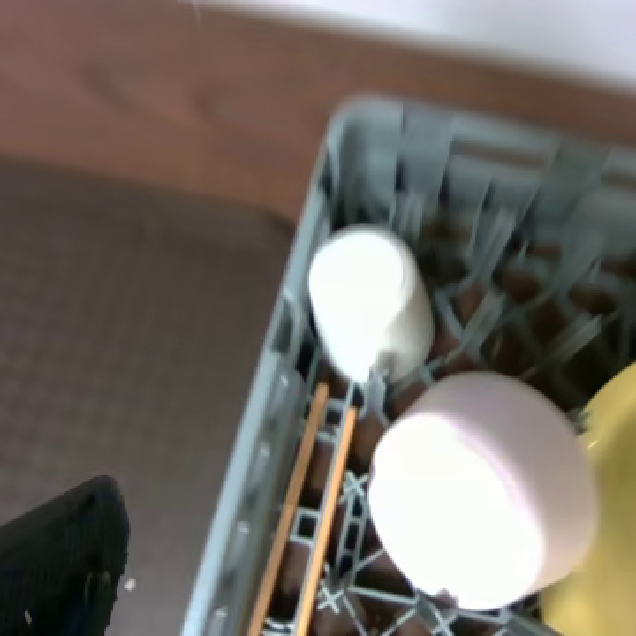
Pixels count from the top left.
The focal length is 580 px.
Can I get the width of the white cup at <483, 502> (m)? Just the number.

0.110

